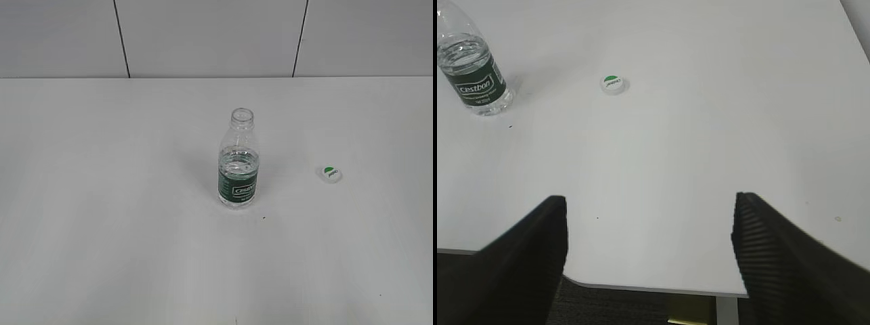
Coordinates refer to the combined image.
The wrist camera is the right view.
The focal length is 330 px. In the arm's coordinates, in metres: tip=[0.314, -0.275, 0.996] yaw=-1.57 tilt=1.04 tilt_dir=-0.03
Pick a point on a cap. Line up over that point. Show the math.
Cap: at (613, 84)
Where the gripper would land: (639, 321)
Error right in the picture ≈ -0.038 m
Error up in the picture ≈ 0.306 m
Picture right, in the arm's axes = (cos(yaw), sin(yaw)) = (cos(-1.57), sin(-1.57)) = (0.001, -1.000)
Picture up, in the arm's axes = (-sin(yaw), cos(yaw)) = (1.000, 0.001)
Move = error right × picture right + error up × picture up = -0.038 × (0.001, -1.000) + 0.306 × (1.000, 0.001) = (0.306, 0.038) m
Target = tip + move = (0.314, -0.275) + (0.306, 0.038) = (0.620, -0.237) m
Length of the move = √(0.306² + 0.038²) = 0.308 m
Lined up to begin with (within 0.02 m)? 0.308 ≥ 0.02, so no
